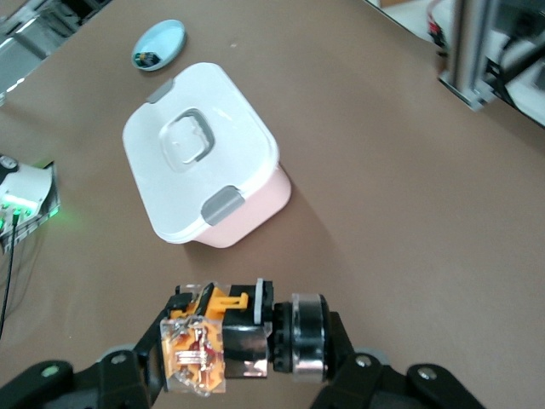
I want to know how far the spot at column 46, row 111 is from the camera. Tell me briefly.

Estimated at 1146 mm.

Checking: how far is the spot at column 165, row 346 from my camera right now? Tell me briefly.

Depth: 130 mm.

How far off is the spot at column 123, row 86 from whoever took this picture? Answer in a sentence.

It's roughly 1011 mm from the lens.

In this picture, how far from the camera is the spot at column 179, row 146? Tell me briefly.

Maybe 574 mm.

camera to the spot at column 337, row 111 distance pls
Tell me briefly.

About 659 mm.

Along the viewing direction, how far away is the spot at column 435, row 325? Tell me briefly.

456 mm or so.

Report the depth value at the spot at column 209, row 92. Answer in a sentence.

I'd estimate 596 mm.

